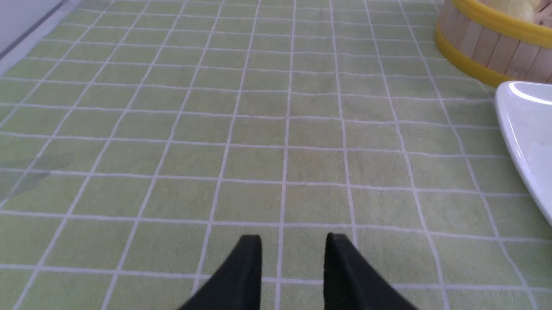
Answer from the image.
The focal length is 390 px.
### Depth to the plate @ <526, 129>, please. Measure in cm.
33.9

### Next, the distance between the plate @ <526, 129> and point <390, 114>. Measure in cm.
11.4

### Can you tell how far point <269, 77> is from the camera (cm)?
41.2

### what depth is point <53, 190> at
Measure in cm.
29.4

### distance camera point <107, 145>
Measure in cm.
33.1

